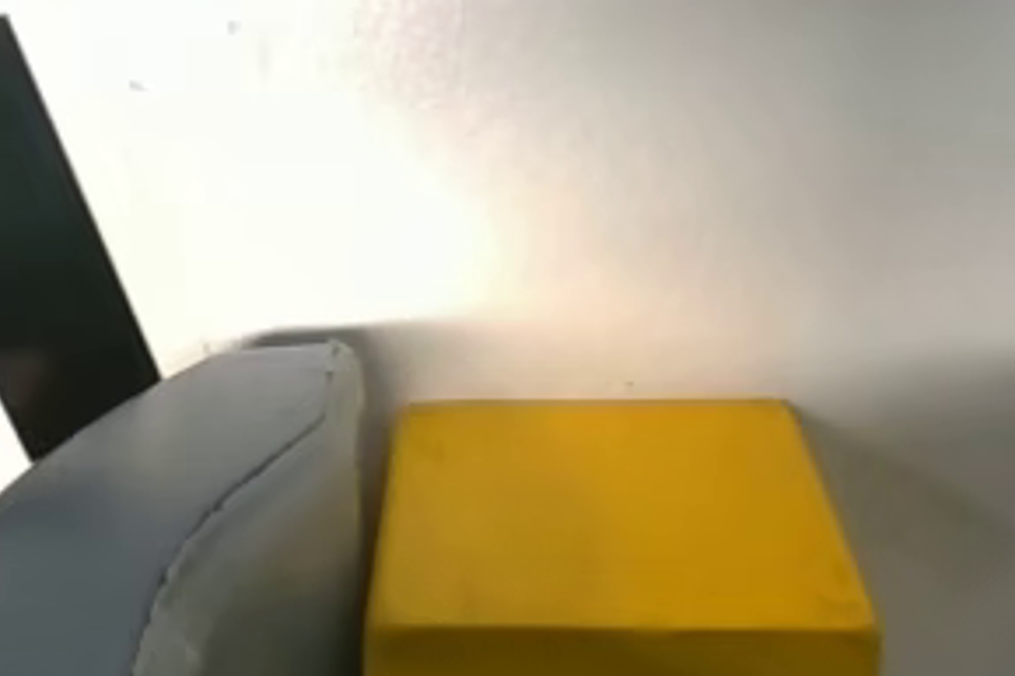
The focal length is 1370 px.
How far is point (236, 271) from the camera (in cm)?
13.7
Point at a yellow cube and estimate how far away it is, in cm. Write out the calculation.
Position in the image: (610, 646)
Endpoints: (365, 651), (880, 651)
Size in the image = 880 - 365 = 515 px
True size ≈ 3.9 cm
Depth = focal length · true size / size in the image = 1370 · 3.9 / 515 = 10.4 cm
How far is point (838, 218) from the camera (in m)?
0.128
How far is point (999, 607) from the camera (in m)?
0.146
